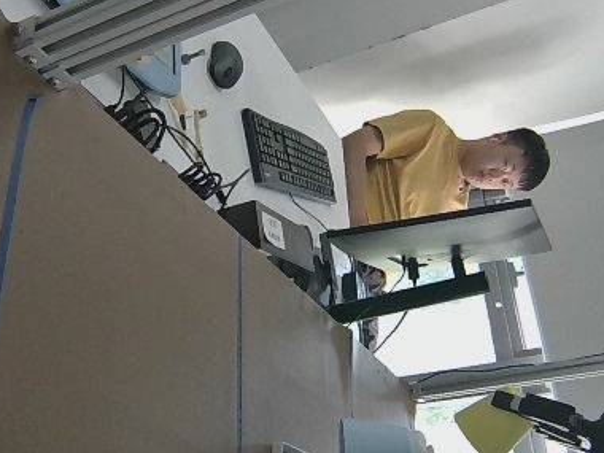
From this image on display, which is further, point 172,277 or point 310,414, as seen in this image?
point 310,414

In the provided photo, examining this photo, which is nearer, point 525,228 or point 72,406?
point 72,406

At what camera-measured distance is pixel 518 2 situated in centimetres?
236.6

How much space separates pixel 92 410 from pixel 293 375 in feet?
1.490

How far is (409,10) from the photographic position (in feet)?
8.136

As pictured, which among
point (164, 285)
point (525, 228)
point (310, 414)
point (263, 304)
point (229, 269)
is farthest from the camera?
point (525, 228)

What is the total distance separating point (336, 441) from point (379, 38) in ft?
5.491

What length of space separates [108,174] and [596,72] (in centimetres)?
242.6

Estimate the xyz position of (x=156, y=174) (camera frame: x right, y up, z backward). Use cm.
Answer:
(-16.0, 5.8, -80.3)

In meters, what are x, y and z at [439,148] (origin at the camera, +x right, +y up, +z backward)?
(0.434, 0.248, -2.412)

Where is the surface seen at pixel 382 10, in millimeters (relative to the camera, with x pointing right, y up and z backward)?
(266, 726, -2523)

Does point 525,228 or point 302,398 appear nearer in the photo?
point 302,398

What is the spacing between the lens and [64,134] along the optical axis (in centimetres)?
66.1

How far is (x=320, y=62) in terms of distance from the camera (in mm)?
2558

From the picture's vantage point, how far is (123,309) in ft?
2.245

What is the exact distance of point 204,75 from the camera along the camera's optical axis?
1246mm

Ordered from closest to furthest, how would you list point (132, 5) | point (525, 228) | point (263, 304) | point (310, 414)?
point (132, 5), point (263, 304), point (310, 414), point (525, 228)

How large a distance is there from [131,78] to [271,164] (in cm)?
44.5

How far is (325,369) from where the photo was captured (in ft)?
3.800

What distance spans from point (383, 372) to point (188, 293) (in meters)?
0.735

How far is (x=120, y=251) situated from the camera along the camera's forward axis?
0.701 metres

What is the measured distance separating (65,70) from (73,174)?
93 millimetres

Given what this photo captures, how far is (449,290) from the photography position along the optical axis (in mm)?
1382
